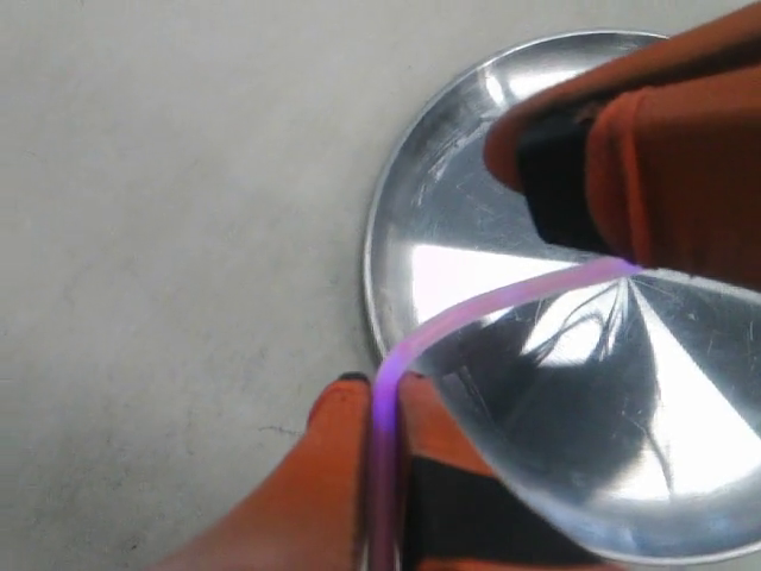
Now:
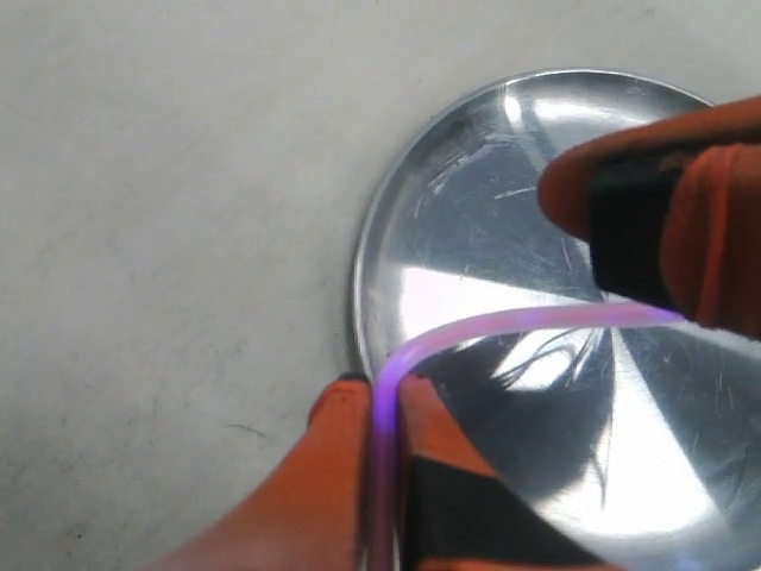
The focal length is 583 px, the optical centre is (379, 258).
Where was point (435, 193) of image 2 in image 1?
[437, 178]
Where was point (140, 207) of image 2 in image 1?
[154, 230]
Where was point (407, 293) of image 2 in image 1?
[416, 279]
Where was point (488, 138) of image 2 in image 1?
[484, 116]
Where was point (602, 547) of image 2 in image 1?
[643, 511]
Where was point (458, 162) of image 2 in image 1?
[457, 144]
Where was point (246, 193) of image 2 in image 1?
[252, 203]
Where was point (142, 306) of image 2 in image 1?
[166, 324]
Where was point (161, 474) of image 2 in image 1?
[202, 481]
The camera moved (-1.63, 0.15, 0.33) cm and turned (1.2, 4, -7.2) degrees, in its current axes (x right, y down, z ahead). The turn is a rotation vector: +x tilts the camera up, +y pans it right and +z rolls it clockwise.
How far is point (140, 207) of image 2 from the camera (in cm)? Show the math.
Same point in image 1: (154, 230)
Lens distortion: small
Without the rotation = (154, 230) rotated by (-1.2, -4, 7.2) degrees = (111, 210)
Parallax in x = 111 − 140 = -29 px
Pixels from centre = 111 − 379 = -268 px
Depth = (focal length × move right − pixels from centre × move ahead) ÷ parallax = (583 × (-1.63) − (-268) × 0.33) ÷ (-29) = (-950.29 − (-88.44)) ÷ (-29) = -861.85 ÷ (-29) = 29.7 cm
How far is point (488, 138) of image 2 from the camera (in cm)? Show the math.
Same point in image 1: (484, 116)
Lens distortion: small
Without the rotation = (484, 116) rotated by (-1.2, -4, 7.2) degrees = (458, 142)
Parallax in x = 458 − 488 = -30 px
Pixels from centre = 458 − 379 = 79 px
Depth = (focal length × move right − pixels from centre × move ahead) ÷ parallax = (583 × (-1.63) − 79 × 0.33) ÷ (-30) = (-950.29 − 26.07) ÷ (-30) = -976.36 ÷ (-30) = 32.5 cm
